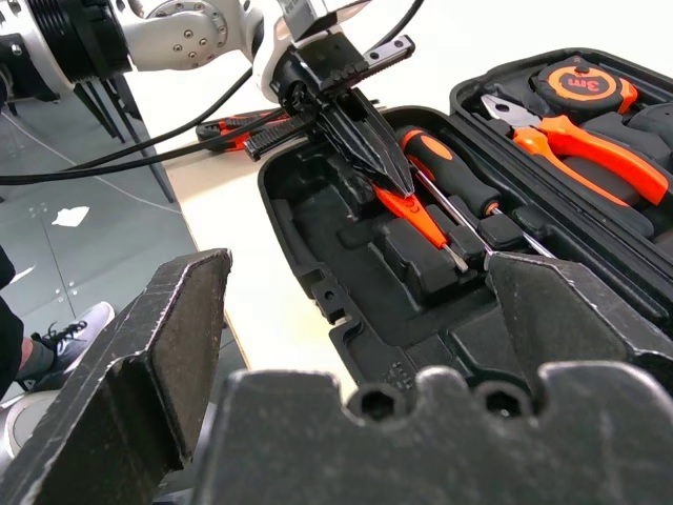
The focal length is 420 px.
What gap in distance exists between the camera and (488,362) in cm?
17.9

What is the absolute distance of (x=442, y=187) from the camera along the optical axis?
0.260 m

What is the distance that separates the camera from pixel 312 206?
27.3cm

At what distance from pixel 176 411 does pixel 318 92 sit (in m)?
0.216

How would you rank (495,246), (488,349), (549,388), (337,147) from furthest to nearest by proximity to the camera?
(337,147) → (495,246) → (488,349) → (549,388)

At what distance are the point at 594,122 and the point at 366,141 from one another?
155 mm

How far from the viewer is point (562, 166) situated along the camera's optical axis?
0.808 feet

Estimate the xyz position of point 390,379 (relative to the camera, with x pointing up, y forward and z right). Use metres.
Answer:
(-0.054, 0.179, 0.024)

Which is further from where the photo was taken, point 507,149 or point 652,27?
point 652,27

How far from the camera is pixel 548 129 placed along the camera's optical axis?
0.881 ft

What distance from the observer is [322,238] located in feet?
0.845

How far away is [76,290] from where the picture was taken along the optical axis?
1223 millimetres

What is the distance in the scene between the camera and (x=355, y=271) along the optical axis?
24.0cm

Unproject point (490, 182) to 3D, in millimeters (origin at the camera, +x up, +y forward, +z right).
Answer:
(43, 253, 94)

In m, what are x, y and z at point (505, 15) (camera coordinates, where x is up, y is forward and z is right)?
(0.246, 0.430, 0.176)

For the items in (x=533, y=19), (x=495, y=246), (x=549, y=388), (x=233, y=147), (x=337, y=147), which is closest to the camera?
(x=549, y=388)

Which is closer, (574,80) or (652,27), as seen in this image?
(574,80)

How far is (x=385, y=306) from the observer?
0.730ft

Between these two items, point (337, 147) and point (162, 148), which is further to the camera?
point (162, 148)

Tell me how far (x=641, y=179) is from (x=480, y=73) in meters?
0.177

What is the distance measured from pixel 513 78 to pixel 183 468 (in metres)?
0.339

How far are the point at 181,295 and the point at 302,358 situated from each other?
14.7cm

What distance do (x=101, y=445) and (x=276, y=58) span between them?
0.797 ft
